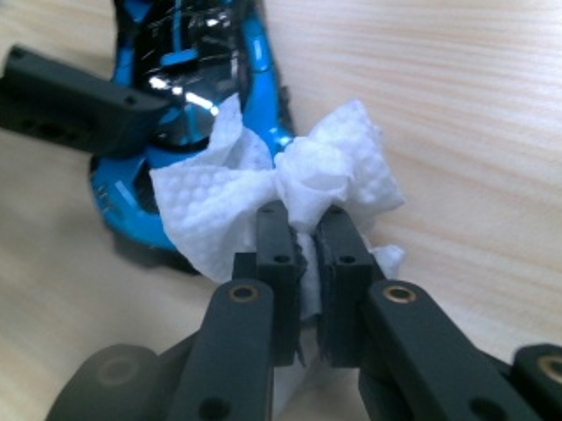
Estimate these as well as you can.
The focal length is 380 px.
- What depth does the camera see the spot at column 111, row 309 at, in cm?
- Looks like 11.8 cm.
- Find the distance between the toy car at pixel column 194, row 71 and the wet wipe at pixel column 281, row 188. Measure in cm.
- 6.6 cm
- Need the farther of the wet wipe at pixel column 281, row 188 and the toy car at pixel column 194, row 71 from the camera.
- That would be the toy car.
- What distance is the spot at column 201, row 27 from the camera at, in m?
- Approximately 0.136 m.
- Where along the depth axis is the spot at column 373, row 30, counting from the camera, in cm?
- The spot at column 373, row 30 sits about 17.6 cm away.
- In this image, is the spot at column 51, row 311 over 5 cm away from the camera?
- Yes.
